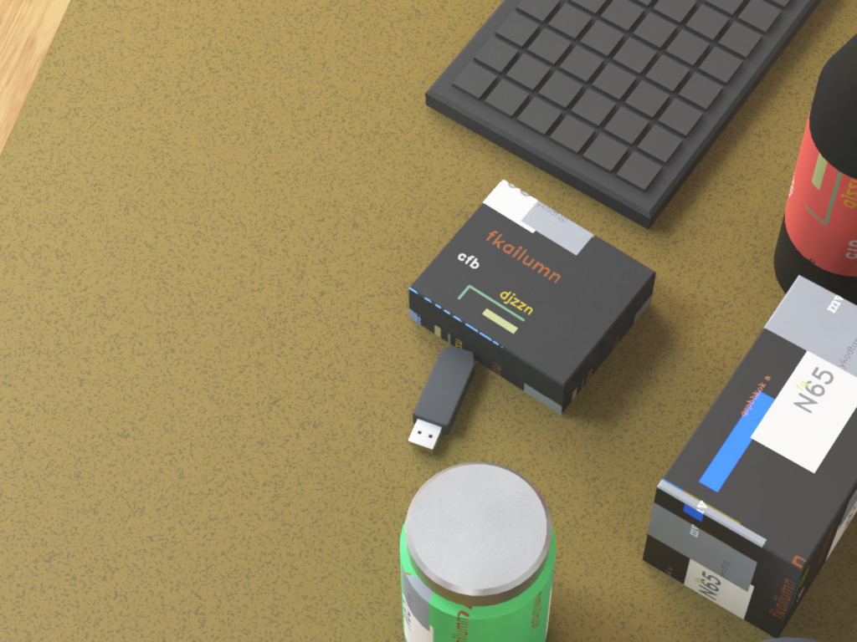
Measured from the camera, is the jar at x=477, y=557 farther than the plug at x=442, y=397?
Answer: No
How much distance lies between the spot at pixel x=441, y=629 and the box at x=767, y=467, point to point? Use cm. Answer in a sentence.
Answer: It comes to 15.1 cm.
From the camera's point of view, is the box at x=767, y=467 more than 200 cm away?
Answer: No
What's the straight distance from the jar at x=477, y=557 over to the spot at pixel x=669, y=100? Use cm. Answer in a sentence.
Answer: I get 31.4 cm.
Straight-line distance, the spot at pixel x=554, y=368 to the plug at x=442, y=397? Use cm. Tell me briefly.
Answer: roughly 5.4 cm
